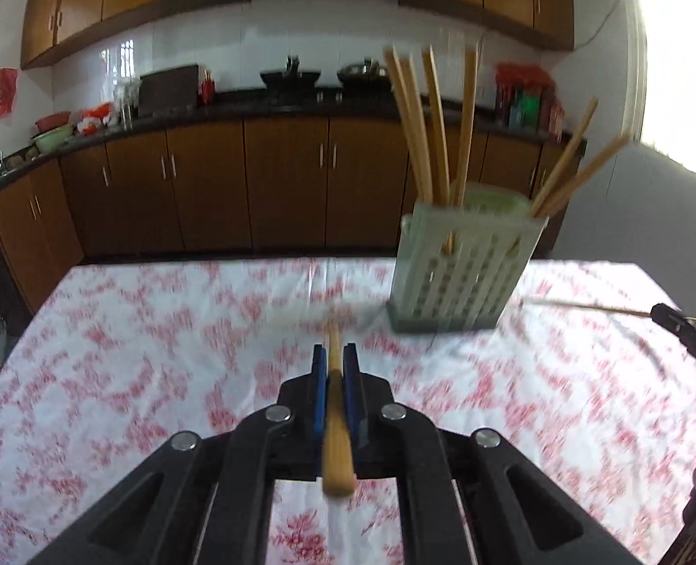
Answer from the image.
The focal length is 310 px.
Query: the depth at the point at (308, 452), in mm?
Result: 69 millimetres
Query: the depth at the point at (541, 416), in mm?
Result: 228 millimetres
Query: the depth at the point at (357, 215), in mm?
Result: 1492 millimetres
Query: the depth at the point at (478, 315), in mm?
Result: 308 millimetres
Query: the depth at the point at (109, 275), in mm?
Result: 348 millimetres
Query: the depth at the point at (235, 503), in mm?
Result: 46 millimetres
